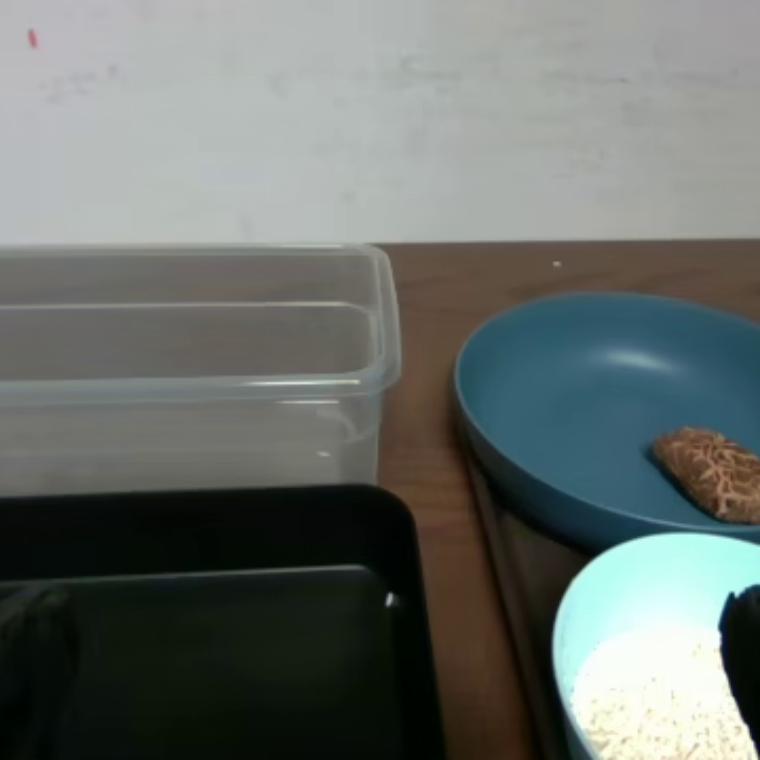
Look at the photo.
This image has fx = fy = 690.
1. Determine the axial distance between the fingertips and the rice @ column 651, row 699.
around 3.7 in
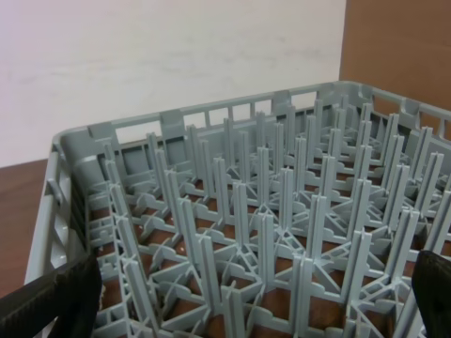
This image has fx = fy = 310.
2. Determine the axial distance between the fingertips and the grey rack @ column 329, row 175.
around 9.6 in
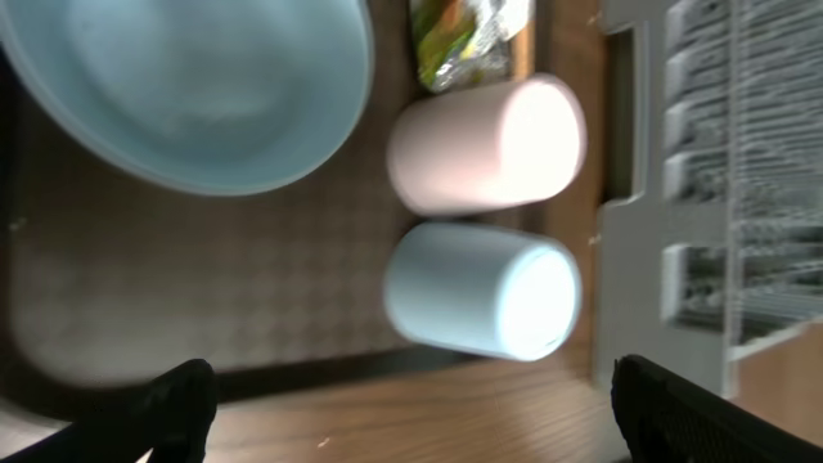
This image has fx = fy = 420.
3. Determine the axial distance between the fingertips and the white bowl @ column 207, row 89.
around 4.9 in
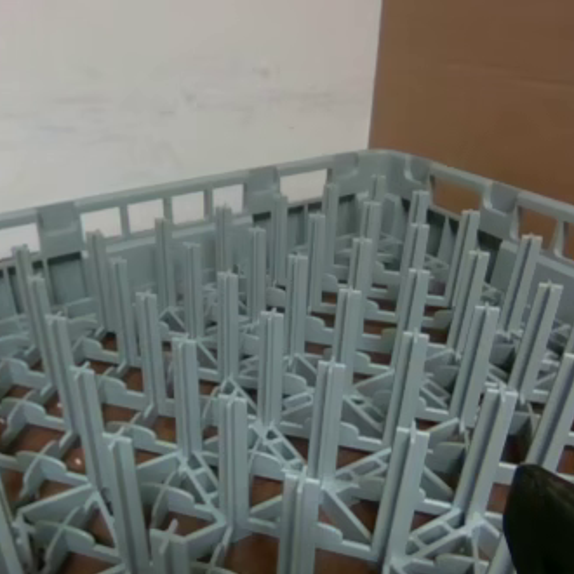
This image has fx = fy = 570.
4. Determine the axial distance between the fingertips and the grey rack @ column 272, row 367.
around 8.3 in
